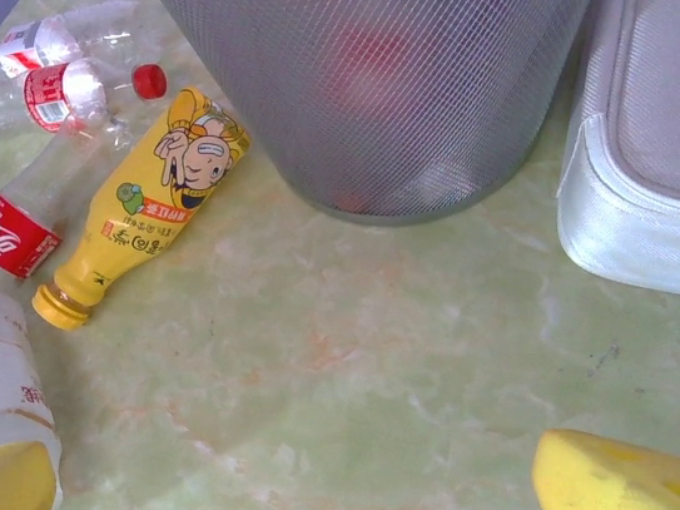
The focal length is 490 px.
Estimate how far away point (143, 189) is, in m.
0.35
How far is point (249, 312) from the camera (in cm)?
35.8
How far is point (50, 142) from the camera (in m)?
0.51
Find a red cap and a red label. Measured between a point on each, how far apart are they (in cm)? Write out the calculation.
Red cap: at (149, 80), depth ≈ 43.9 cm
Red label: at (1, 233), depth ≈ 39.1 cm
Gap across the image ≈ 17.7 cm
Depth gap = 43.9 - 39.1 = 4.8 cm
Straight-line distance = sqrt(gap across the image^2 + depth gap^2) = sqrt(17.7^2 + 4.8^2) = 18.3 cm
